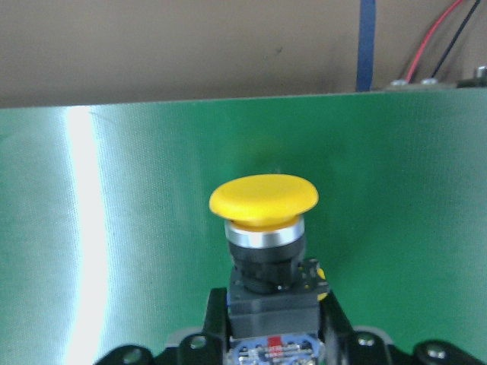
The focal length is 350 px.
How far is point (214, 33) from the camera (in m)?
0.22
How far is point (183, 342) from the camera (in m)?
0.11
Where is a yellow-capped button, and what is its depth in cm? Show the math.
Pixel: (257, 201)
Edge pixels: (210, 206), (317, 198)
Apparent size = sqrt((317 - 210)**2 + (206 - 198)**2) = 107 px
Physical size ~ 4.2 cm
Distance = focal length * physical size / apparent size = 350 * 4.2 / 107 = 13.7 cm
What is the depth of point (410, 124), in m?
0.17
